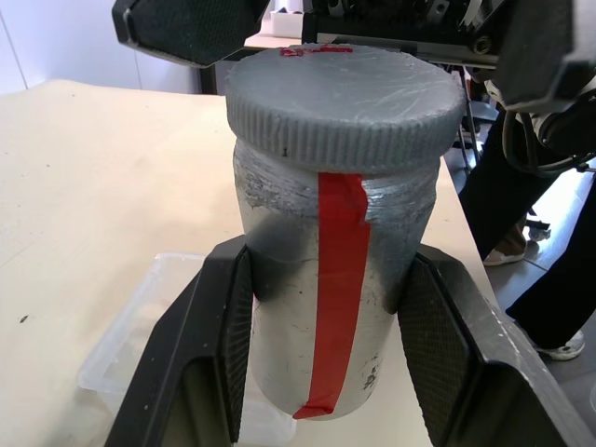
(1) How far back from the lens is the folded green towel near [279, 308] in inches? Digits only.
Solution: not in this picture
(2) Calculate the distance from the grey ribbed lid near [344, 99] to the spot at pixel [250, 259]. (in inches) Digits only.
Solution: 1.6
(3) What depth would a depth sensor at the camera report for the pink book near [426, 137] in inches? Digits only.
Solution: not visible
